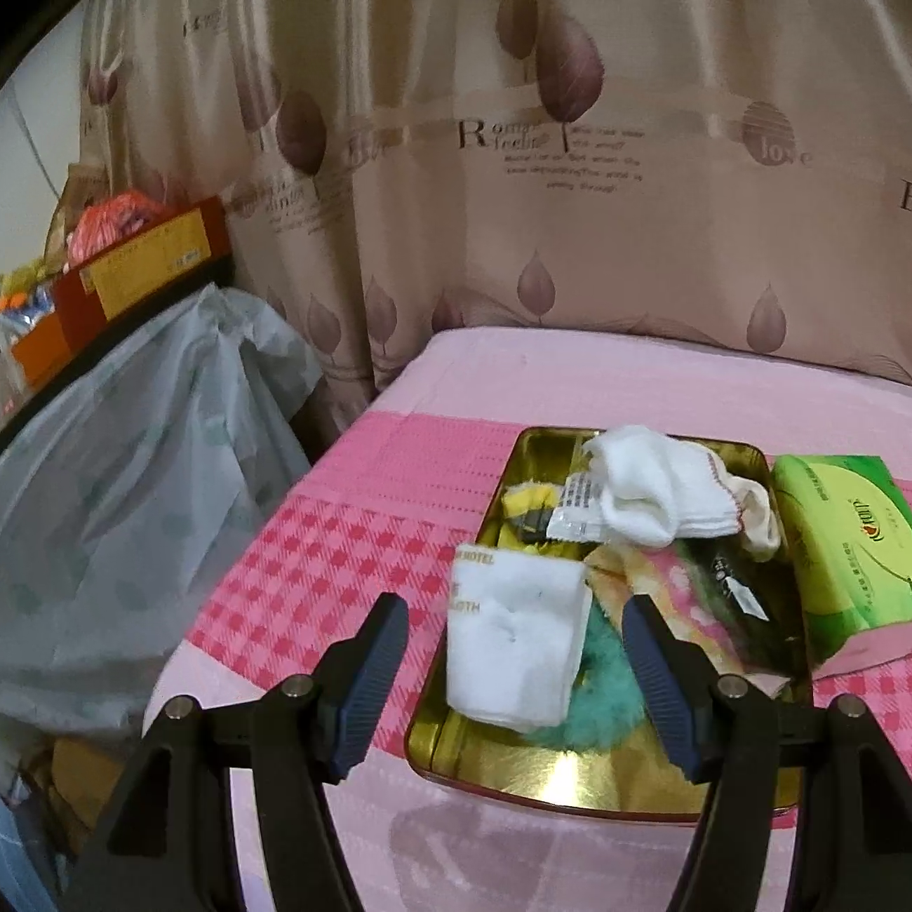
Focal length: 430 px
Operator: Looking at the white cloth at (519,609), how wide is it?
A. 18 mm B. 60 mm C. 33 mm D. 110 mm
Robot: B
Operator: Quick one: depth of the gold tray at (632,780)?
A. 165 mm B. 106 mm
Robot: A
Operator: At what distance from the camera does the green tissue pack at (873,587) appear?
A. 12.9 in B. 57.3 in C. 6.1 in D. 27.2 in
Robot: C
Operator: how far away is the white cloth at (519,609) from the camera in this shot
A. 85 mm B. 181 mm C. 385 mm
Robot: B
